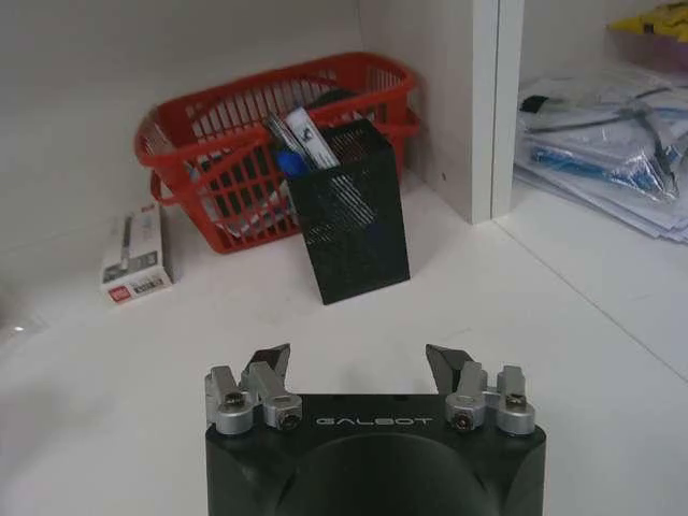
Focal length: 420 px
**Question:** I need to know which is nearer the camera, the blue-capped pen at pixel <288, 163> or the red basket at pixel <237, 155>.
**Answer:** blue-capped pen

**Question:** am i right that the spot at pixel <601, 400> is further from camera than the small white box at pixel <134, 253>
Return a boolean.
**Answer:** False

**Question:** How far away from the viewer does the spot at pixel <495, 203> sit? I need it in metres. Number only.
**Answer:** 0.365

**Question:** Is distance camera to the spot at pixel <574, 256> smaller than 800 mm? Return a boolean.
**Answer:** True

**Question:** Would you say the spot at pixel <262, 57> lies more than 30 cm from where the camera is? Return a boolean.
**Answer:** True

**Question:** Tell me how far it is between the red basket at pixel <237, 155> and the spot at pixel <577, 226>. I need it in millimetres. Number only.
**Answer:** 283

